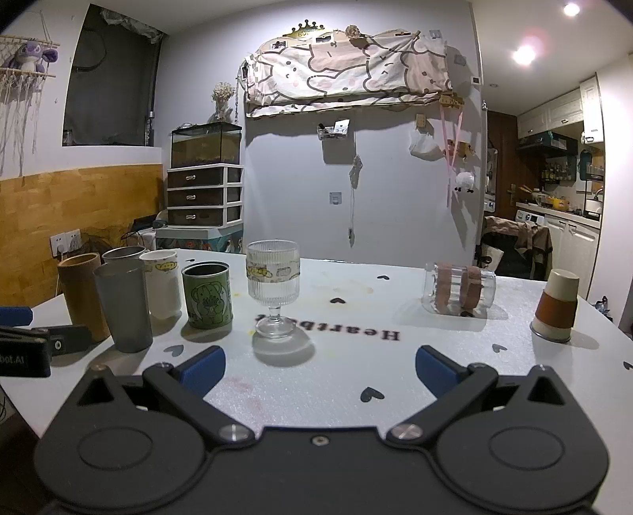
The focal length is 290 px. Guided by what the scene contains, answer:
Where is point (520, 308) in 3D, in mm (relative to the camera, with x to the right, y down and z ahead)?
(381, 65, 475)

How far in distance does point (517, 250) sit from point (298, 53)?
54.51 inches

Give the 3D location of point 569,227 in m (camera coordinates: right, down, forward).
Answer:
(1.883, -0.361, 1.646)

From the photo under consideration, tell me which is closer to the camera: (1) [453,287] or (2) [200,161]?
(1) [453,287]

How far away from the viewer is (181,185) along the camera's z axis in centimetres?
118.9

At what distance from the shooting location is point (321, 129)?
117.2 cm

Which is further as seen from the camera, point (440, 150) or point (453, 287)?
point (440, 150)

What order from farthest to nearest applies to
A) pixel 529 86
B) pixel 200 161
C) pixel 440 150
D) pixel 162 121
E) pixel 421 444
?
pixel 529 86 → pixel 162 121 → pixel 200 161 → pixel 440 150 → pixel 421 444

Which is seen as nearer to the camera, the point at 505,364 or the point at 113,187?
the point at 505,364

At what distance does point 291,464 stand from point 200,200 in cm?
131.4

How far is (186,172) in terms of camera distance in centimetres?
116.8

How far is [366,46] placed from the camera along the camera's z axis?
3.308ft

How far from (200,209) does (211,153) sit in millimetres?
257

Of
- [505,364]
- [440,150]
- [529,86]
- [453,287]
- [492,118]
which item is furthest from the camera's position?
[492,118]

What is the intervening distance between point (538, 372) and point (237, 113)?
1519 mm

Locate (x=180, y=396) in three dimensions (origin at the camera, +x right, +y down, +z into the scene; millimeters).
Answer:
(-38, 32, 68)

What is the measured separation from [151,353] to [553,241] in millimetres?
2678

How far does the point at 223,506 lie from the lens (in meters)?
0.037

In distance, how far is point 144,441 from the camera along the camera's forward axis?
0.151ft

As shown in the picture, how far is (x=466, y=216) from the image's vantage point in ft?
3.799

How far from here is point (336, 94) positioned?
1.093 m

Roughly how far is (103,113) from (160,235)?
74.0 cm

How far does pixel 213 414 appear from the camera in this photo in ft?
0.201
